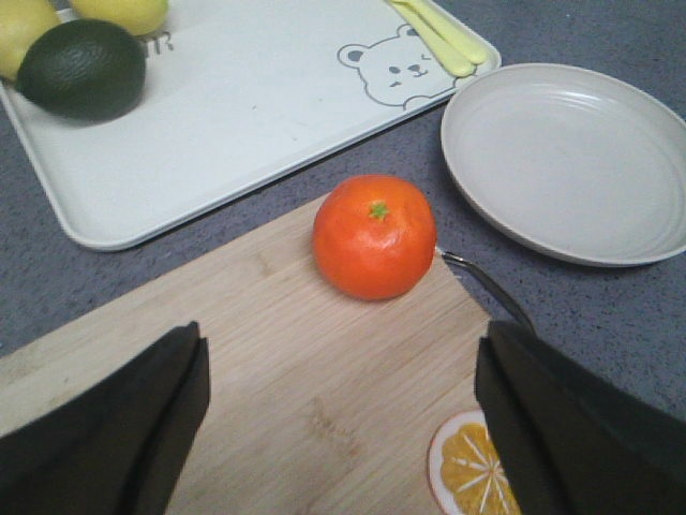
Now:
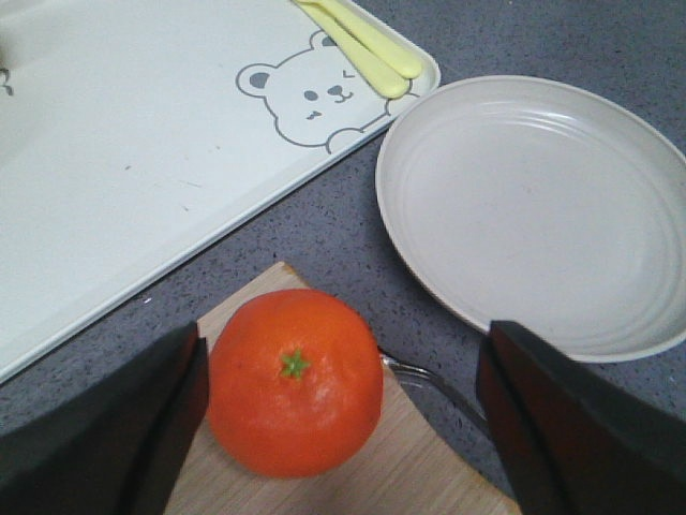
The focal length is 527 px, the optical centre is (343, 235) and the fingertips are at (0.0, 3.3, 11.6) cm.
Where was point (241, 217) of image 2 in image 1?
[334, 146]
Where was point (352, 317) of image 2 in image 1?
[419, 193]
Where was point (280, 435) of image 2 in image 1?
[366, 251]
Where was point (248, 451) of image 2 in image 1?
[343, 262]
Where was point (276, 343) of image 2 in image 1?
[367, 198]
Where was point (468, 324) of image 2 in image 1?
[506, 233]
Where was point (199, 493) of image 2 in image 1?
[302, 305]
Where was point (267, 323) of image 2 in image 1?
[362, 187]
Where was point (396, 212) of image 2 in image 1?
[455, 155]
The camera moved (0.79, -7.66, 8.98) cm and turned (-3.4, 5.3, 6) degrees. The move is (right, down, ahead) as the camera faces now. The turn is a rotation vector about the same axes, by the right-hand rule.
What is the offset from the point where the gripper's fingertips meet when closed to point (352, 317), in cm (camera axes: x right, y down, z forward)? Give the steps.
In image 1: (419, 193)
Lens distortion: small
Without the rotation = (419, 193) rotated by (3.4, -5.3, -6) degrees = (364, 157)
Shift in y = 157 − 317 = -160 px
Pixels from centre = 157 − 235 = -78 px
Depth = (focal length × move down − pixels from centre × move ahead) ÷ shift = (527 × (-7.66) − (-78) × 8.98) ÷ (-160) = (-4036.82 − (-700.44)) ÷ (-160) = -3336.38 ÷ (-160) = 20.9 cm
Right of the camera = (x − centre x) × depth ÷ focal length = (352 − 343) × 20.9 ÷ 527 = 0.4 cm
Down from the camera = (y − centre y) × depth ÷ focal length = (317 − 235) × 20.9 ÷ 527 = 3.3 cm
From the fingertips = (right, down, depth) − fingertips = (0.4, 3.3, 20.9) − (0.0, 3.3, 11.6) = (0.4, 0.0, 9.3) cm
Would the fingertips close on that exact spot? no
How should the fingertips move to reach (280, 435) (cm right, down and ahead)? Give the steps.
In image 1: (366, 251)
Lens distortion: small
Without the rotation = (366, 251) rotated by (3.4, -5.3, -6) degrees = (317, 220)
Shift in y = 220 − 435 = -215 px
Pixels from centre = 220 − 235 = -15 px
Depth = (focal length × move down − pixels from centre × move ahead) ÷ shift = (527 × (-7.66) − (-15) × 8.98) ÷ (-215) = (-4036.82 − (-134.7)) ÷ (-215) = -3902.12 ÷ (-215) = 18.1 cm
Right of the camera = (x − centre x) × depth ÷ focal length = (280 − 343) × 18.1 ÷ 527 = -2.2 cm
Down from the camera = (y − centre y) × depth ÷ focal length = (435 − 235) × 18.1 ÷ 527 = 6.9 cm
From the fingertips = (right, down, depth) − fingertips = (-2.2, 6.9, 18.1) − (0.0, 3.3, 11.6) = (-2.2, 3.6, 6.5) cm
Would the fingertips close on that exact spot? no
